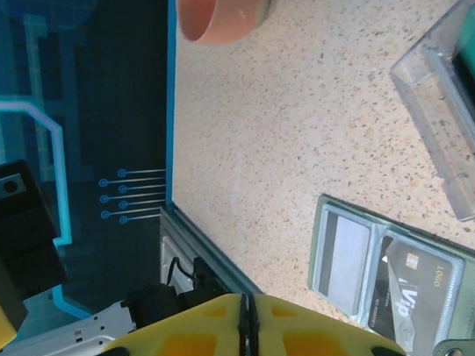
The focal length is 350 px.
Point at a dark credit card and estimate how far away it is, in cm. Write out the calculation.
Location: (421, 280)
Endpoints: (373, 293), (443, 309)
Apparent size = sqrt((443 - 373)^2 + (309 - 293)^2) = 72 px
Real size: about 5.6 cm
Depth = focal length * real size / apparent size = 350 * 5.6 / 72 = 27.2 cm
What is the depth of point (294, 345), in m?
0.070
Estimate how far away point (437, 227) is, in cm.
24.6
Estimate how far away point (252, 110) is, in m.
0.438
